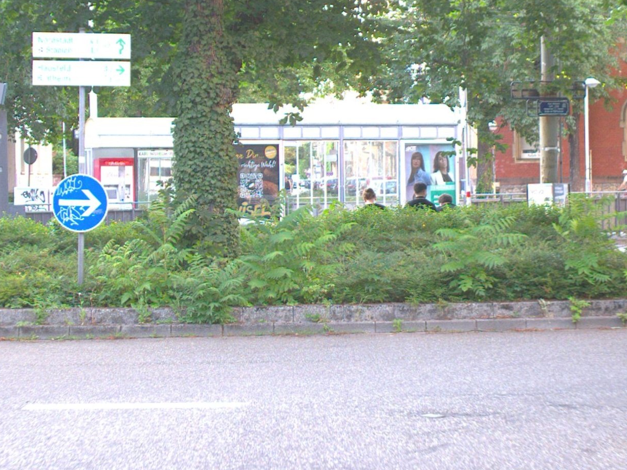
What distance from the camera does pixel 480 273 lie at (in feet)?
59.0

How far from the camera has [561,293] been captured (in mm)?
18023

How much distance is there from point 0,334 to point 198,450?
8270mm

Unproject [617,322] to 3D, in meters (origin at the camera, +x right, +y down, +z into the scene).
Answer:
(3.06, 0.88, 17.65)

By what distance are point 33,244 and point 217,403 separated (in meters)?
10.2

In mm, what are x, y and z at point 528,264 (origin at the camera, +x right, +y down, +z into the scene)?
(2235, 302, 18224)

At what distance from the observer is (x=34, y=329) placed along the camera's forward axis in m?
17.5

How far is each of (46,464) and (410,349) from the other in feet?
22.0

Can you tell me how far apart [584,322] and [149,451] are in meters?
8.71

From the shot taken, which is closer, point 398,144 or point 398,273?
point 398,273

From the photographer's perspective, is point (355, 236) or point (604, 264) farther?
point (355, 236)

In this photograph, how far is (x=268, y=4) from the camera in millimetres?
20603

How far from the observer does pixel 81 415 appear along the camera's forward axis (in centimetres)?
1112

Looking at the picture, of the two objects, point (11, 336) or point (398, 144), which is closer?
point (11, 336)

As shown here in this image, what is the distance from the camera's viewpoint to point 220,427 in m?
10.7

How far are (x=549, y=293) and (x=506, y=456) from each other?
8.74m

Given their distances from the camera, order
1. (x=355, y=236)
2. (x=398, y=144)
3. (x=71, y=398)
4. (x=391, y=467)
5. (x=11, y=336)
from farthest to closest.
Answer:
(x=398, y=144) → (x=355, y=236) → (x=11, y=336) → (x=71, y=398) → (x=391, y=467)

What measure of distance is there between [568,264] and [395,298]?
1.87m

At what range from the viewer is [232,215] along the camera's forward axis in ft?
65.2

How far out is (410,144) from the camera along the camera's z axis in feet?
117

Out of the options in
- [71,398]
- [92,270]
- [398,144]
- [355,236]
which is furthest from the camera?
[398,144]

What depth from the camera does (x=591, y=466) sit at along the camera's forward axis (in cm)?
905

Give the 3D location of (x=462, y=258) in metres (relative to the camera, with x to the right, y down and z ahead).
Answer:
(1.62, 0.25, 19.05)
